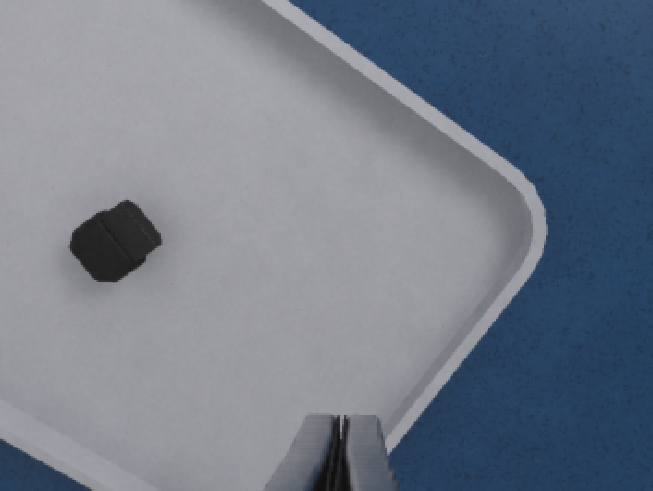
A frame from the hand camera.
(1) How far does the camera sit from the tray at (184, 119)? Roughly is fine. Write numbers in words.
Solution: Eleven inches
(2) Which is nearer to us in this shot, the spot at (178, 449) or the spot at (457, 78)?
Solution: The spot at (457, 78)
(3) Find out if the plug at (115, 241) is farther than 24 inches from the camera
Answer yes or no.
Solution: No
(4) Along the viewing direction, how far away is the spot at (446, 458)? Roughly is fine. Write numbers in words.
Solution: Twelve inches
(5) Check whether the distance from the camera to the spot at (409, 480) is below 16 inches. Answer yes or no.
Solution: Yes
